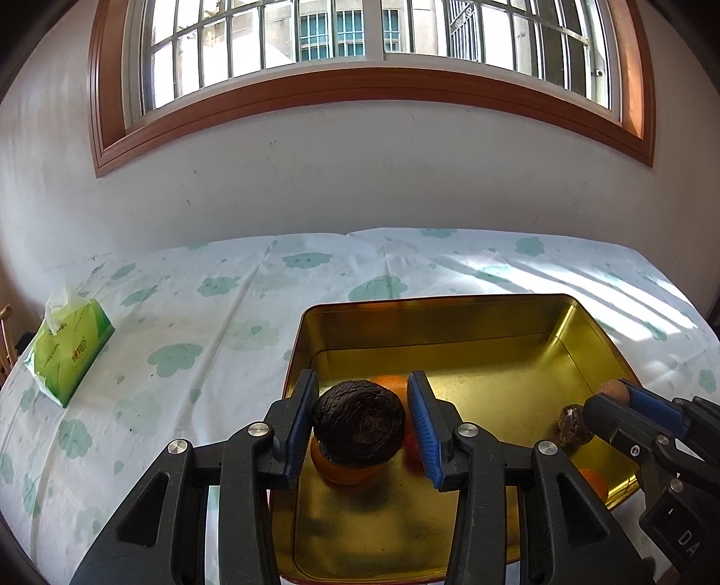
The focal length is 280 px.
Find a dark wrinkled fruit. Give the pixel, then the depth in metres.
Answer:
(358, 428), 0.096 metres

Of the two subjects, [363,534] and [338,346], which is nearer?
[363,534]

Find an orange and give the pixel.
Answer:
[342, 472]

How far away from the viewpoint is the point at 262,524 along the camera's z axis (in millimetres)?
44

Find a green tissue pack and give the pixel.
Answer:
(70,356)

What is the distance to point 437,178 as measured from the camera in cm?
48.4

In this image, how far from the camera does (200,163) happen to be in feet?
1.52

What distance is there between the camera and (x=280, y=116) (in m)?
0.42

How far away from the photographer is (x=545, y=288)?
0.29 metres

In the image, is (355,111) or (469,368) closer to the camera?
(469,368)

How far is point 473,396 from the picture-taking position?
186 millimetres

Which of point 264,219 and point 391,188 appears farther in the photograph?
point 264,219

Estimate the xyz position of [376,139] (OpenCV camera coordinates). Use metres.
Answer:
(0.028, -0.306, 0.446)

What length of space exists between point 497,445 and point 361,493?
104 mm

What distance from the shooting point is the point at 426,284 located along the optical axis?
305 millimetres

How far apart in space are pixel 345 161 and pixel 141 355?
45.9 cm

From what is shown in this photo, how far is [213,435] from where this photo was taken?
0.16 metres

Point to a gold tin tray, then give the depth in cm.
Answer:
[432,306], 20.5 cm

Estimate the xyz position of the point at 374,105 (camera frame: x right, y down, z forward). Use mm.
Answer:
(22, -361, 407)

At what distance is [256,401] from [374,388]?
128mm
